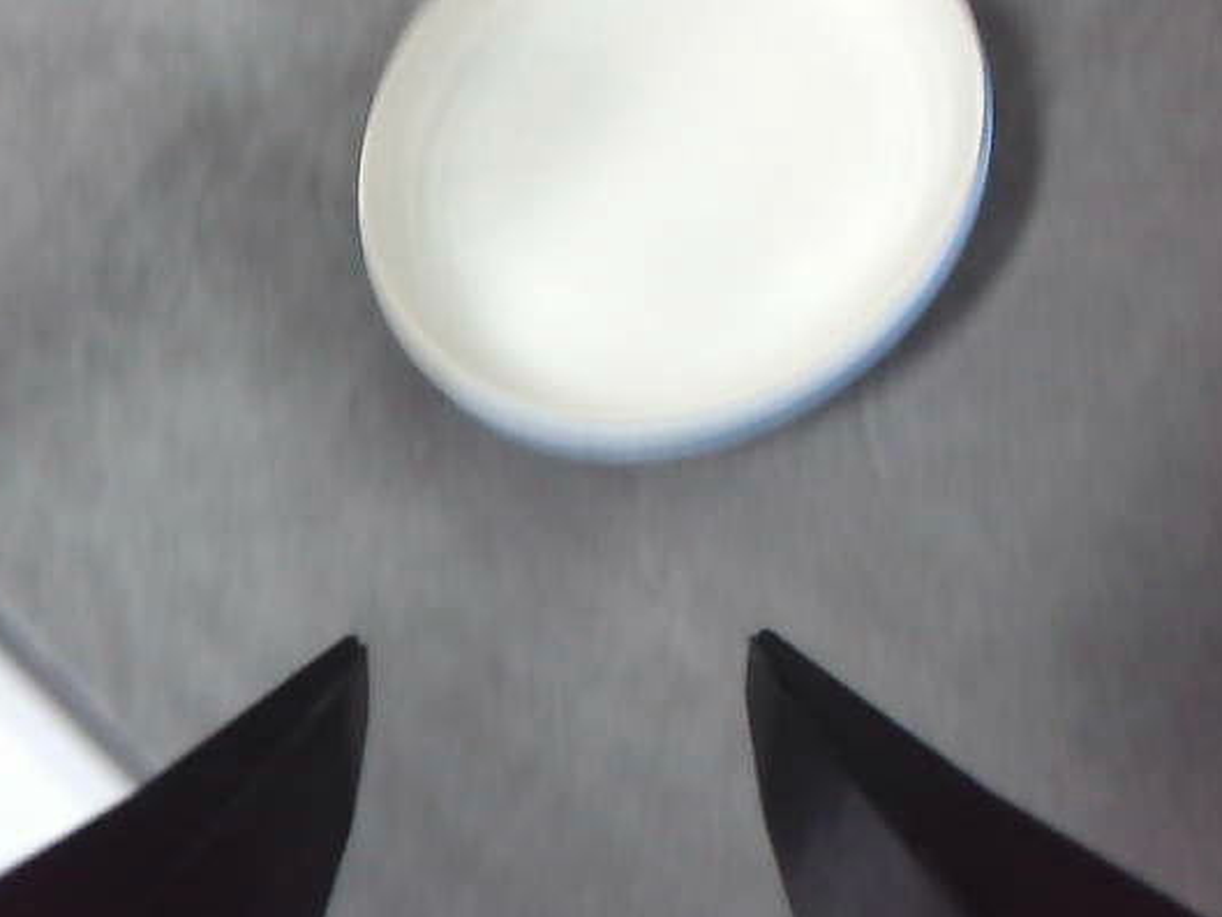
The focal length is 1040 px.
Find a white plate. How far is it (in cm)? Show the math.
Pixel: (680, 132)
Edges: (361, 163), (985, 163)
Apparent size = 985 - 361 = 624 px
Physical size ~ 20.7 cm
Distance = focal length * physical size / apparent size = 1040 * 20.7 / 624 = 34.5 cm
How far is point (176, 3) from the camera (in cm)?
50.3
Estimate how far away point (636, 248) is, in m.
0.350
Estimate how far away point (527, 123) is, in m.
0.383
